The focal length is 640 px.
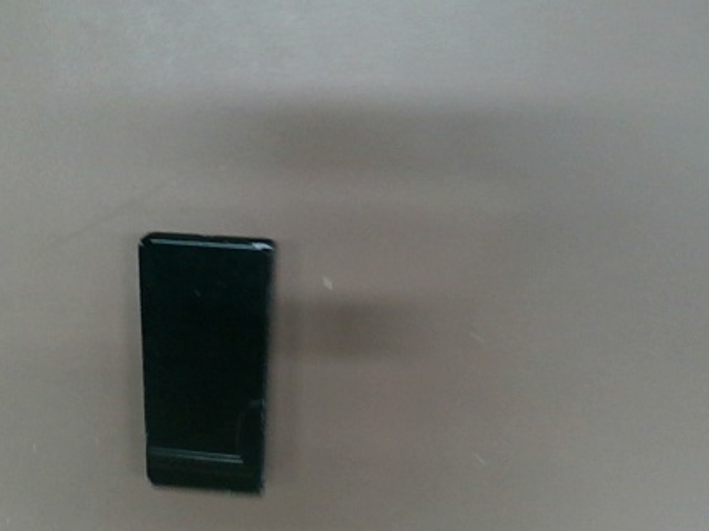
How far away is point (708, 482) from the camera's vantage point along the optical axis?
399 mm

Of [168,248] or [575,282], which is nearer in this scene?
[168,248]

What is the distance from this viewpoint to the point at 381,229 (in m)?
0.348

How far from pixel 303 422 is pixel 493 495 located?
12.9 cm

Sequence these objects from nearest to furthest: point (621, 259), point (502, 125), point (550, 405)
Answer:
point (502, 125) → point (621, 259) → point (550, 405)

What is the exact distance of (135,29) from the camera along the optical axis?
315 mm

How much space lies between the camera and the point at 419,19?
321 mm

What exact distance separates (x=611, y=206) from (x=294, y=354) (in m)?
0.188

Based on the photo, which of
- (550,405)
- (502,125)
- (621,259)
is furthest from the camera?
(550,405)

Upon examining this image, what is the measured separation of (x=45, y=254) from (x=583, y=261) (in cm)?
29.4

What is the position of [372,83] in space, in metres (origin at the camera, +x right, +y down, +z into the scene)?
(0.008, -0.089, 0.328)

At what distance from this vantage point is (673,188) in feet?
1.143

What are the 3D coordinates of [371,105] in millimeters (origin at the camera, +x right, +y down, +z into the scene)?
(8, -79, 330)

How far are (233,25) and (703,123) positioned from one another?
0.780 feet

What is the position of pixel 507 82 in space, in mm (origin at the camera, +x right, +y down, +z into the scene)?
(74, -89, 330)

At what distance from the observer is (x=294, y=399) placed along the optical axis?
1.230ft

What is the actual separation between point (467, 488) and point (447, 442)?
3.6cm

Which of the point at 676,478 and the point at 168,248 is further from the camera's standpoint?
the point at 676,478

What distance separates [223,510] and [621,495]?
250mm

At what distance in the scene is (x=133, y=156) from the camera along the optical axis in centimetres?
33.2

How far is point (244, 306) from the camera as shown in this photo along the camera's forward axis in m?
0.347

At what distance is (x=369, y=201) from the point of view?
34.4 cm

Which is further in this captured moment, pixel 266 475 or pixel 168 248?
pixel 266 475
